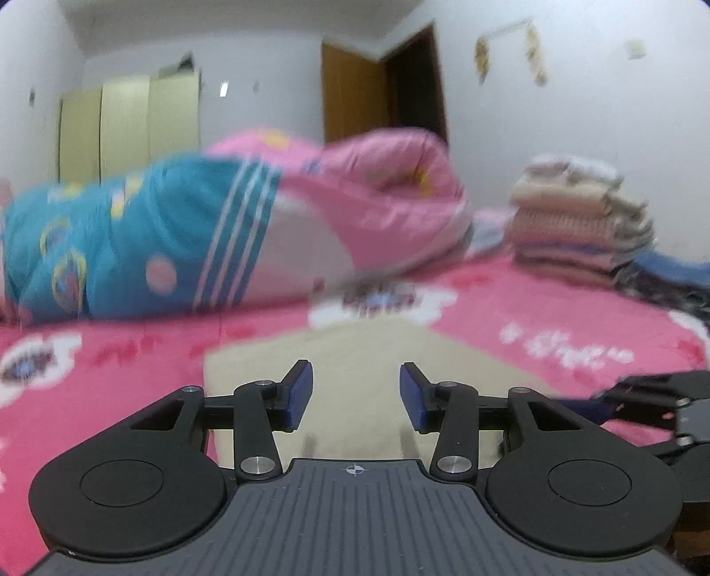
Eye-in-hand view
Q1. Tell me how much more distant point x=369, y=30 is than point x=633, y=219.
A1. 2111 millimetres.

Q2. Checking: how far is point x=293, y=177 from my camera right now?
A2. 503 millimetres.

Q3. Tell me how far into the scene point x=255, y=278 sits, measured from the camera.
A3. 516 millimetres.

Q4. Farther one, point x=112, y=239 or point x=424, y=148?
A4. Point x=424, y=148.

